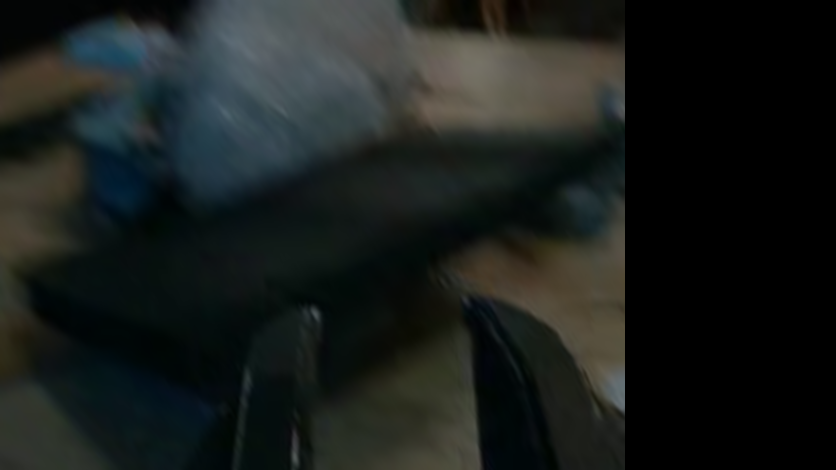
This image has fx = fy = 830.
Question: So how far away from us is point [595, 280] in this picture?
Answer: 0.380 m.

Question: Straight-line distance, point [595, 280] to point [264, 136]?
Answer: 0.164 m.

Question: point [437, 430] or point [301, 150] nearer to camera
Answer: Point [437, 430].

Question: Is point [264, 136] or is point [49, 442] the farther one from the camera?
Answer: Point [264, 136].

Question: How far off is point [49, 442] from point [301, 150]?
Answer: 0.161 m.

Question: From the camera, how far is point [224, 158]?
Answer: 0.365 m.

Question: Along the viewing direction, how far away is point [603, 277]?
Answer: 0.383 m.

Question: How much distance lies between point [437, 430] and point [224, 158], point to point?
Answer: 0.148 m.

